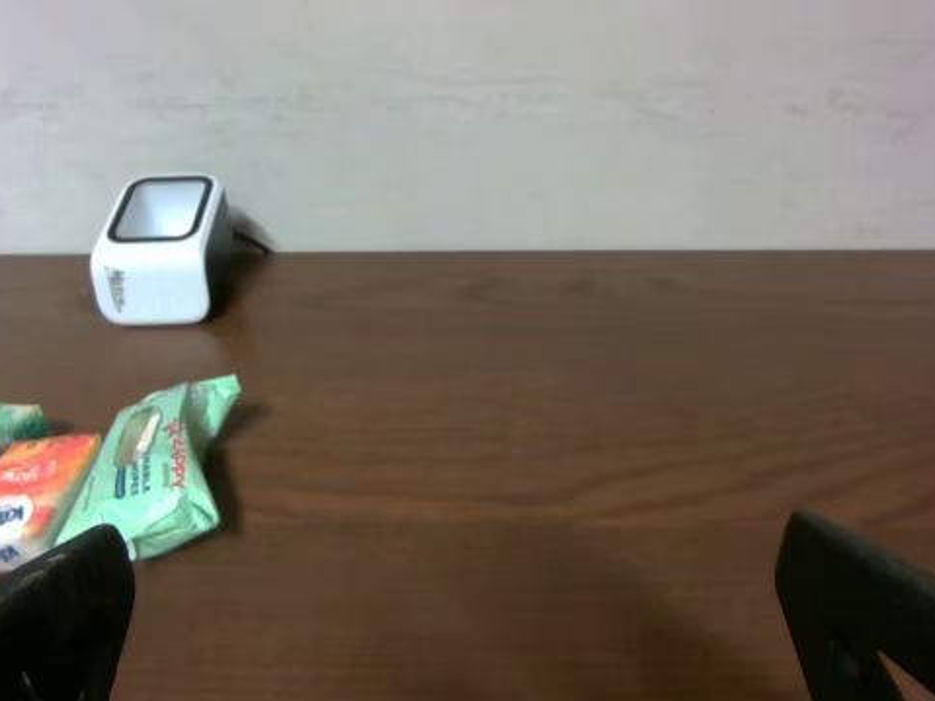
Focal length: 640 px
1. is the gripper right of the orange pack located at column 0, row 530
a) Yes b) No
a)
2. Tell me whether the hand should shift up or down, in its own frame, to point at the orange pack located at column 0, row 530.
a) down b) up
a)
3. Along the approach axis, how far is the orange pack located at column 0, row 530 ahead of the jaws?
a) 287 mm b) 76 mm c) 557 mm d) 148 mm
d)
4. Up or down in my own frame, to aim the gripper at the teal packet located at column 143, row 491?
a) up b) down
b)
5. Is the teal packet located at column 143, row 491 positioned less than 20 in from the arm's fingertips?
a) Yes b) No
a)
